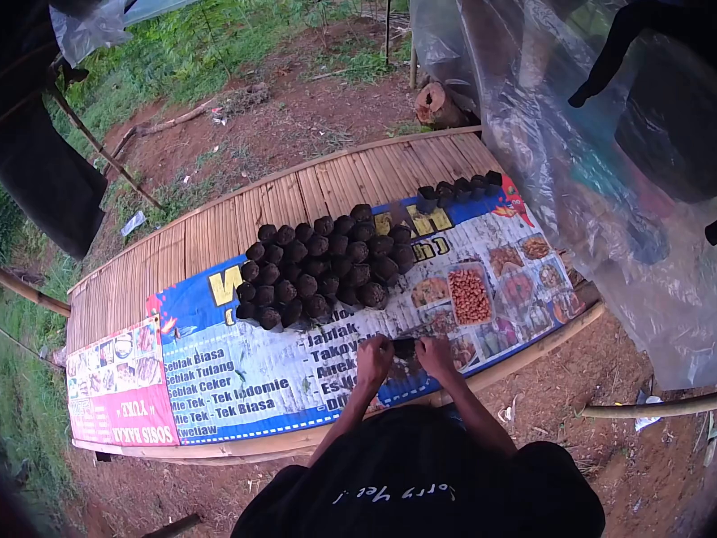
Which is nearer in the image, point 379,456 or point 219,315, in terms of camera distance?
point 379,456

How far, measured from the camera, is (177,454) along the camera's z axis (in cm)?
60.2

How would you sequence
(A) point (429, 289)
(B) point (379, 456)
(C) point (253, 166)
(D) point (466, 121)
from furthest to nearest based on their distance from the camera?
1. (C) point (253, 166)
2. (D) point (466, 121)
3. (A) point (429, 289)
4. (B) point (379, 456)

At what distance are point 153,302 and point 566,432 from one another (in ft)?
7.438

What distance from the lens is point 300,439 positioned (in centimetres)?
62.5

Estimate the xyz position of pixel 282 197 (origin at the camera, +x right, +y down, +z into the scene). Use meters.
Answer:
(-0.269, -0.250, 0.919)

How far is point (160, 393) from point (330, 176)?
98.7 cm

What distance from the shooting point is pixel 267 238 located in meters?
0.789

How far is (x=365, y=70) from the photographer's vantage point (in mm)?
3017

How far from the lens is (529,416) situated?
1.186m

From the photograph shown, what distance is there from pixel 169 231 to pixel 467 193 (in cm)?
115.2

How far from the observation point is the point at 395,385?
65.6cm

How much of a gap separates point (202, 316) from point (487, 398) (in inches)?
56.65

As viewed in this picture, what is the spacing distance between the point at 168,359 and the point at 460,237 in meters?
1.042

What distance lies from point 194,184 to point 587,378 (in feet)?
12.576

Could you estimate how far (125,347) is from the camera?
76.7 centimetres

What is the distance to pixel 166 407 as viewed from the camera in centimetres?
67.0

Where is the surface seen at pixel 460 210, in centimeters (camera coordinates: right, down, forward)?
(32.2, -18.6, 82.0)

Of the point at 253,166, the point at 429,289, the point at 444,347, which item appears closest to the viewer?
the point at 444,347

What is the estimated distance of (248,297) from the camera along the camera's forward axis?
0.713m

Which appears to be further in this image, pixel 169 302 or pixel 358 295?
pixel 169 302

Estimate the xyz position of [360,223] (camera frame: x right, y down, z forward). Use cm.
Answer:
(0.6, -12.9, 76.7)

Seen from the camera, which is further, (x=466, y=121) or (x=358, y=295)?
(x=466, y=121)
